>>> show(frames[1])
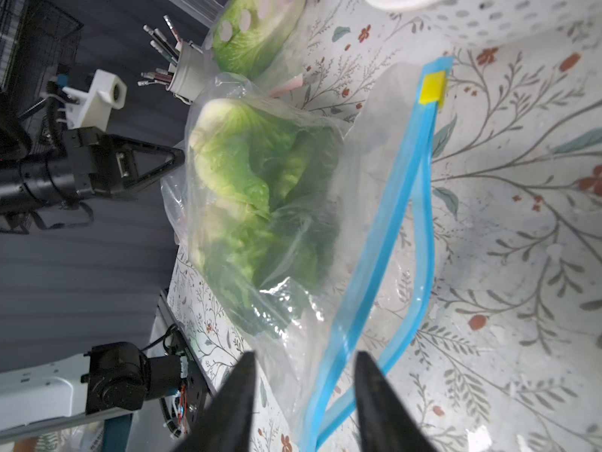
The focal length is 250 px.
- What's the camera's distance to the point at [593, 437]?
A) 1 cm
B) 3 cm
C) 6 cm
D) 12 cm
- D
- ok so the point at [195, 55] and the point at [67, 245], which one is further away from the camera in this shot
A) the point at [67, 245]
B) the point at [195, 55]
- A
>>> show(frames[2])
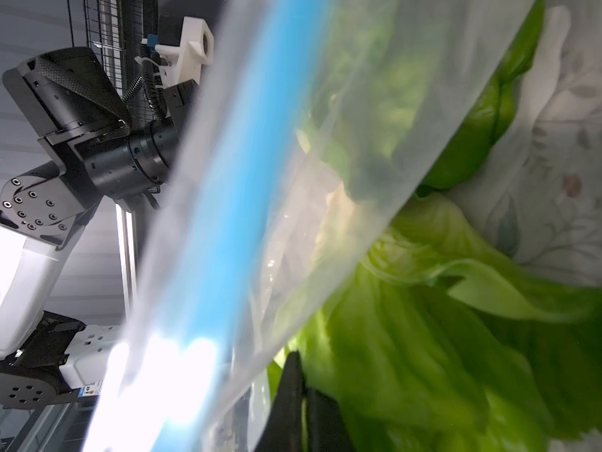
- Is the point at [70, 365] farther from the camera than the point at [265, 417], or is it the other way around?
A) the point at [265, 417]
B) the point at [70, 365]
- B
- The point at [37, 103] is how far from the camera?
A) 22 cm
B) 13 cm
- A
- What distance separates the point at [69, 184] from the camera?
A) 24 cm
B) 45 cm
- A
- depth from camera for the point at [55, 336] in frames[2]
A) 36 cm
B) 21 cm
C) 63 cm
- A
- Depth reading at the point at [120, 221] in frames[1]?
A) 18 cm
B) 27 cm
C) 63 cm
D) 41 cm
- C
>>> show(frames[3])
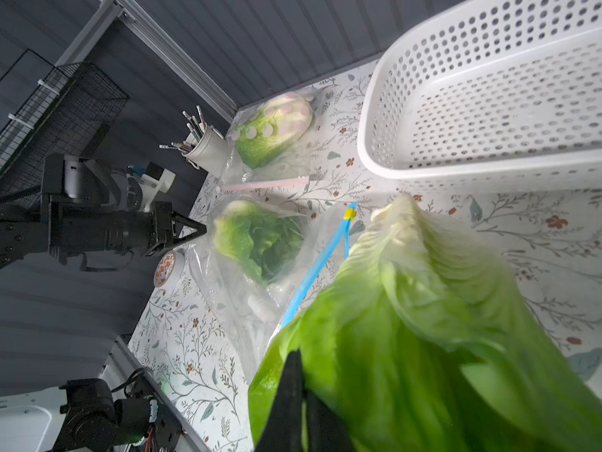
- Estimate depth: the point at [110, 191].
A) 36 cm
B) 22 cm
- A
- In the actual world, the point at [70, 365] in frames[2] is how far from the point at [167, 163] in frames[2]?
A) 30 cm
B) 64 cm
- A
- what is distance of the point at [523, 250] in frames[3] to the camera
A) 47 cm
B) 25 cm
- B
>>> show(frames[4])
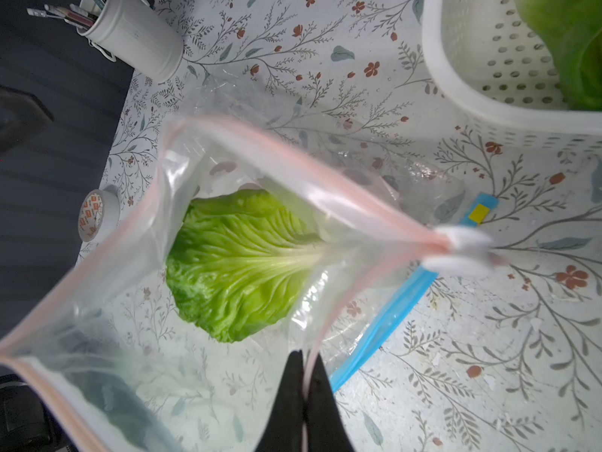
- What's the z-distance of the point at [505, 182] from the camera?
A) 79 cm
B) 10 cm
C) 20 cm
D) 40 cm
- C
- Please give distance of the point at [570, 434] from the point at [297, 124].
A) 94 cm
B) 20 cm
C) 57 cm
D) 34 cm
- D
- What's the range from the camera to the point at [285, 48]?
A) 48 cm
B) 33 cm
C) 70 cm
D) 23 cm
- B
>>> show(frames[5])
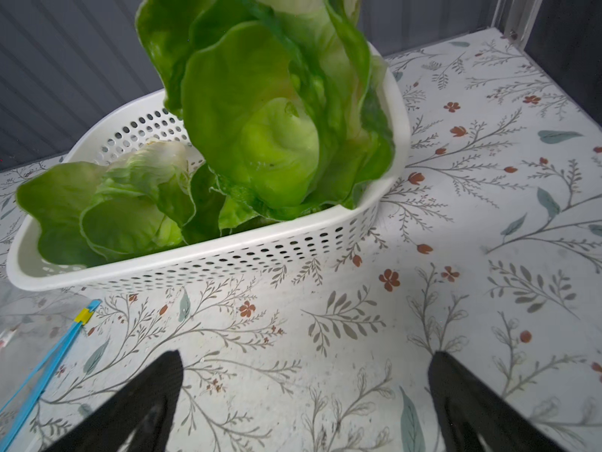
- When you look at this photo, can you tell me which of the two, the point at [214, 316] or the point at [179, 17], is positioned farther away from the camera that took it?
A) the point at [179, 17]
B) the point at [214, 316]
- B
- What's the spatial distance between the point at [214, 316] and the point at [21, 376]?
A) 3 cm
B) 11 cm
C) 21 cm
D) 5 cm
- C
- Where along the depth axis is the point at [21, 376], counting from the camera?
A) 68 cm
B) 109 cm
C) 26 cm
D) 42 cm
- C
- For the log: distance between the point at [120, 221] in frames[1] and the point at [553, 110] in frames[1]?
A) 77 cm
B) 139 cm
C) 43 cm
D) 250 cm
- A
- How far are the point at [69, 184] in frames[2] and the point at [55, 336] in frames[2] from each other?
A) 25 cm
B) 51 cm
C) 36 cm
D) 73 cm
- A
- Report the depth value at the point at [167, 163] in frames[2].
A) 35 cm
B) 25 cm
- B
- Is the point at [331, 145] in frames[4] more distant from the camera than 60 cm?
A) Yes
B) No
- B
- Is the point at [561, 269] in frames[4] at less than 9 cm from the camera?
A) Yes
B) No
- B
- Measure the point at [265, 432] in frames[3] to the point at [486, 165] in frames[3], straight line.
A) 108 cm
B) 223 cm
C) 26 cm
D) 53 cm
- C
